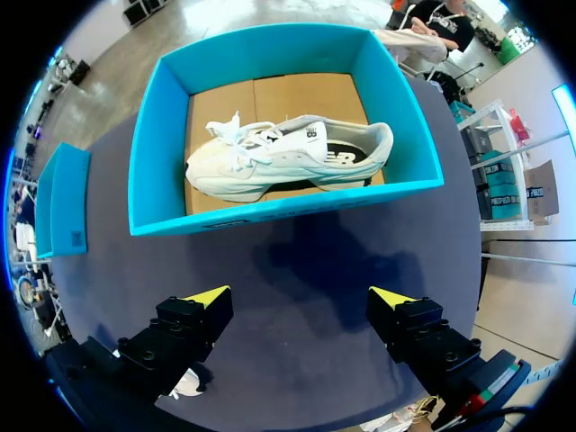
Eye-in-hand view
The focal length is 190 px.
Query: Let me know the depth of the spot at <238, 254>. Use cm. Reply in plain English.
Result: 29 centimeters from the camera.
Query: What's the distance to the spot at <156, 232> from the camera position, in cm? Reply in plain English.
Result: Estimated at 16 centimeters.
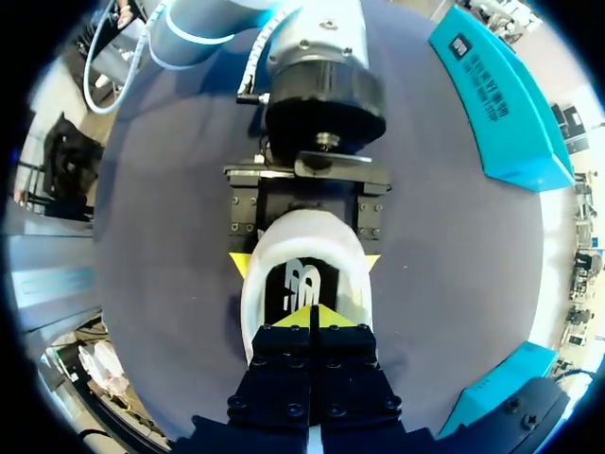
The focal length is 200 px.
Query: Let me know the depth of the spot at <370, 376>. Use cm. Reply in plain English.
Result: 6 centimeters from the camera.
Query: What's the distance to the spot at <209, 92> from the camera position, in cm? Reply in plain English.
Result: Estimated at 19 centimeters.
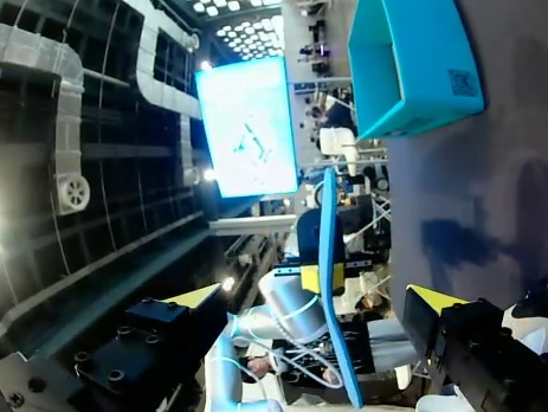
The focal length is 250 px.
Query: Let me know the depth of the spot at <120, 213>. Use cm. Reply in plain English.
Result: 431 centimeters from the camera.
Query: What's the distance to the spot at <449, 276> from the camera position, in cm? Reply in plain English.
Result: Estimated at 41 centimeters.
